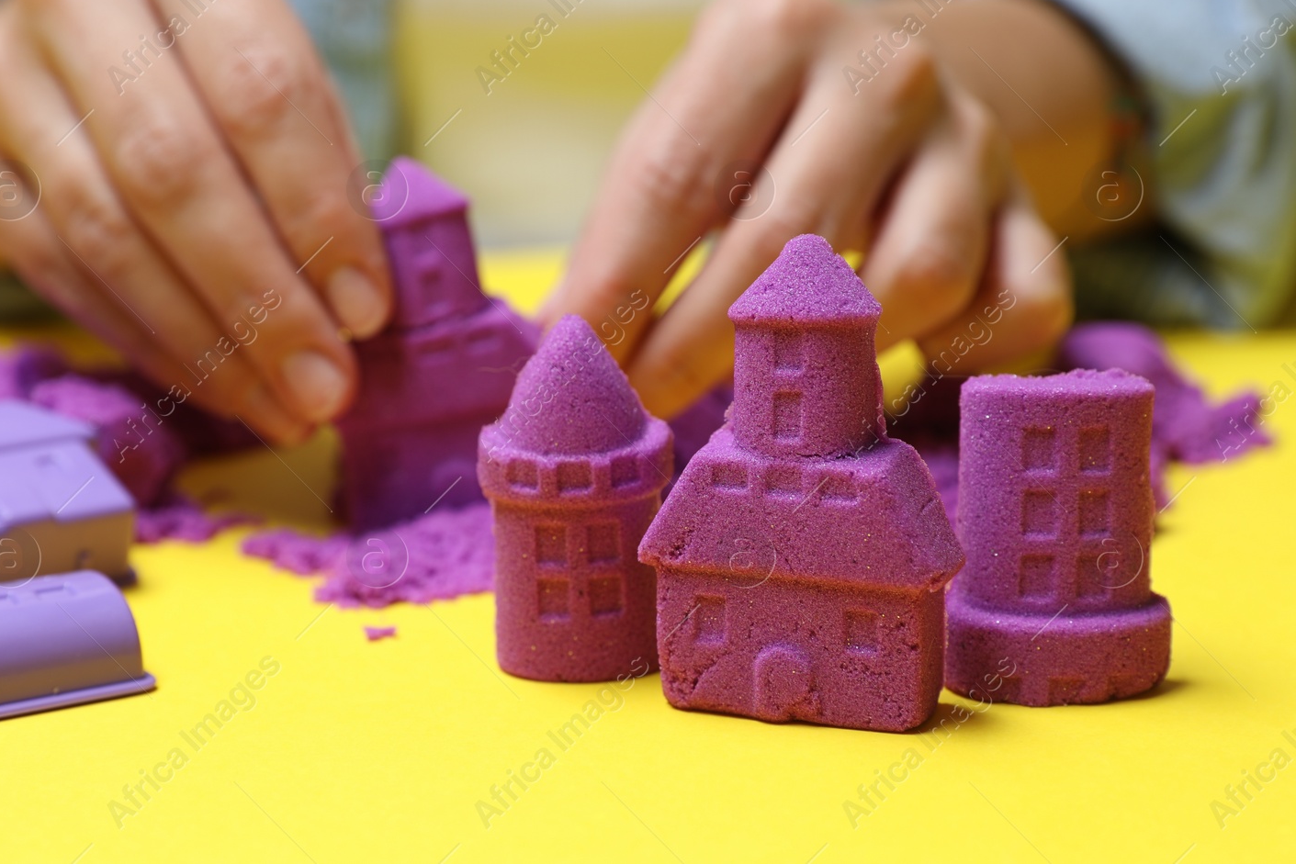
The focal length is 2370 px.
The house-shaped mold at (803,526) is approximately 46 mm in width.
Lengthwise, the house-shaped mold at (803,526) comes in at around 74 mm.
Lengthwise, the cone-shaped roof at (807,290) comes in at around 20 mm.
